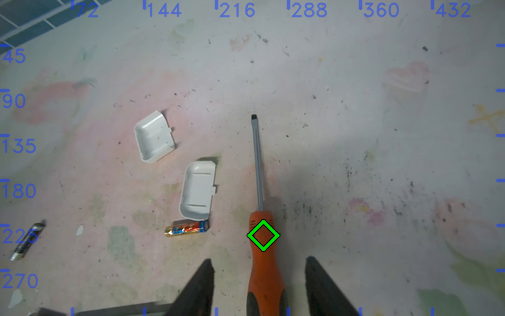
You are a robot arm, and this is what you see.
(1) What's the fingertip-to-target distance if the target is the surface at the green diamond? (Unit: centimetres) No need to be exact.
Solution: 5
